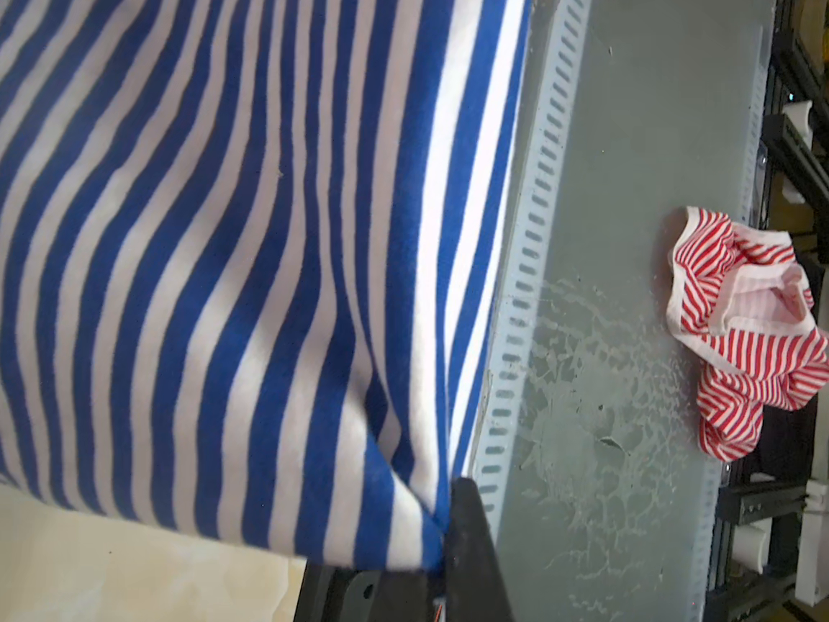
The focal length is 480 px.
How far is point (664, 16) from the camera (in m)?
0.432
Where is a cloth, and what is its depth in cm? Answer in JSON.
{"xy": [740, 317], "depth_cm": 47.2}
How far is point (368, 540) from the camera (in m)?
0.072
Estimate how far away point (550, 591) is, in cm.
35.1
